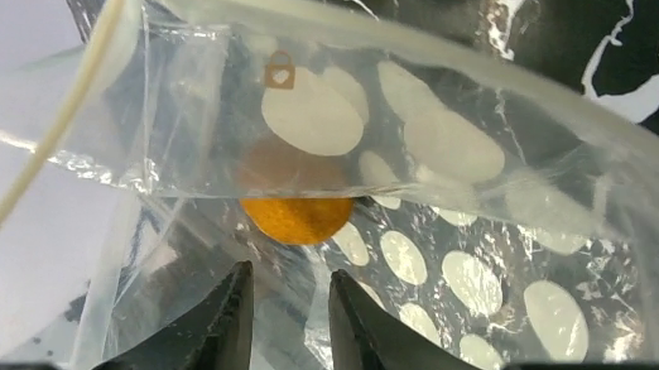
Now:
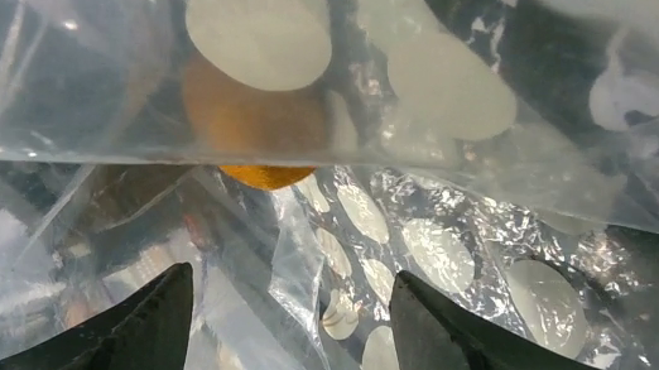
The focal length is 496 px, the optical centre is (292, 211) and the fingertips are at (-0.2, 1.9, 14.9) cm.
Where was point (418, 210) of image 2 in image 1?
[451, 247]
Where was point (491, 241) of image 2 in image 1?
[512, 269]
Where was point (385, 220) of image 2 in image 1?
[424, 259]
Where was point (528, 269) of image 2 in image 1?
[539, 289]
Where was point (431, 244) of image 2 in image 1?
[466, 277]
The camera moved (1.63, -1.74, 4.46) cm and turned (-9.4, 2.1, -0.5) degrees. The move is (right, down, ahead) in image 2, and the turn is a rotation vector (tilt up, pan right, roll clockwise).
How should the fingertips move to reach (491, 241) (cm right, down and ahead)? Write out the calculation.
Same point in image 1: (512, 269)
Lens distortion: small
Without the rotation = (512, 269) rotated by (9.4, -2.1, 0.5) degrees = (489, 189)
Disparity in y = 189 - 241 = -52 px
Pixels from centre = 189 - 211 = -22 px
Depth = (focal length * move down - pixels from centre * move ahead) / disparity = (496 * (-1.74) - (-22) * 4.46) / (-52) = (-863.04 - (-98.12)) / (-52) = -764.92 / (-52) = 14.7 cm
Right of the camera = (x - centre x) * depth / focal length = (491 - 292) * 14.7 / 496 = 5.9 cm
Down from the camera = (y - centre y) * depth / focal length = (241 - 211) * 14.7 / 496 = 0.9 cm
From the fingertips = (right, down, depth) - fingertips = (5.9, 0.9, 14.7) - (-0.2, 1.9, 14.9) = (6.1, -1.0, -0.2) cm
If I closed now, would that point be between the fingertips? no
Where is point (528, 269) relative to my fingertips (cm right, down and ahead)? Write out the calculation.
Same point in image 1: (539, 289)
Lens distortion: small
Without the rotation = (539, 289) rotated by (9.4, -2.1, 0.5) degrees = (514, 208)
Disparity in y = 208 - 269 = -61 px
Pixels from centre = 208 - 211 = -3 px
Depth = (focal length * move down - pixels from centre * move ahead) / disparity = (496 * (-1.74) - (-3) * 4.46) / (-61) = (-863.04 - (-13.38)) / (-61) = -849.66 / (-61) = 13.9 cm
Right of the camera = (x - centre x) * depth / focal length = (528 - 292) * 13.9 / 496 = 6.6 cm
Down from the camera = (y - centre y) * depth / focal length = (269 - 211) * 13.9 / 496 = 1.6 cm
From the fingertips = (right, down, depth) - fingertips = (6.6, 1.6, 13.9) - (-0.2, 1.9, 14.9) = (6.8, -0.3, -1.0) cm
If I closed now, would that point be between the fingertips? no
